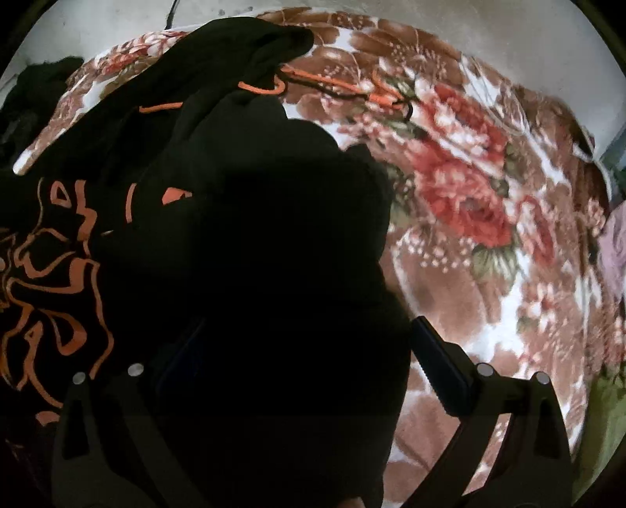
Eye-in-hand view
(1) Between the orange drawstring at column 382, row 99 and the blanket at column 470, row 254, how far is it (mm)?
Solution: 223 mm.
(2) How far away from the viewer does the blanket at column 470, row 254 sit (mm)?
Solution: 183 mm.
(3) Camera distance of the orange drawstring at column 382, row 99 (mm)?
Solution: 259 mm.
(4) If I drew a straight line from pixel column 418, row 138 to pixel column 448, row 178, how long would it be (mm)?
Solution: 64 mm.
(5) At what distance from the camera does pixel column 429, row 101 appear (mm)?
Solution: 269 mm.
